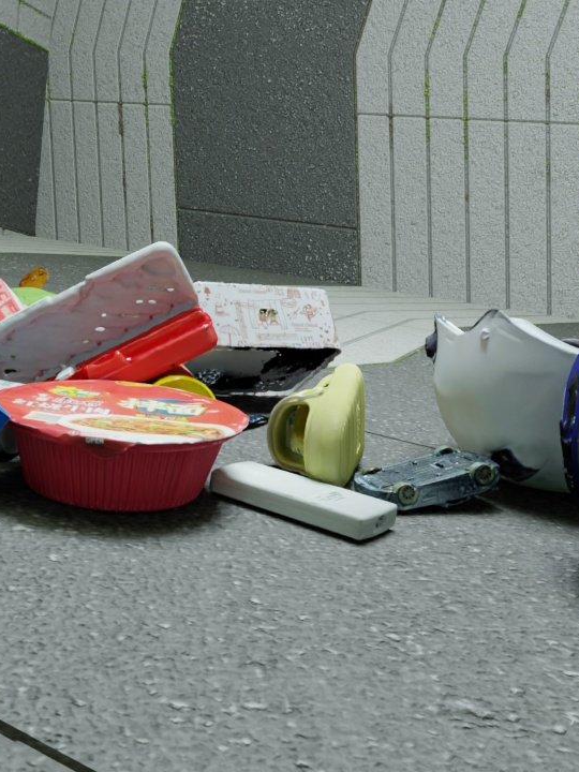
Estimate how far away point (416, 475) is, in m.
0.765
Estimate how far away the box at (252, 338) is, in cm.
114.3
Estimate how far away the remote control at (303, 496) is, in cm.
72.9
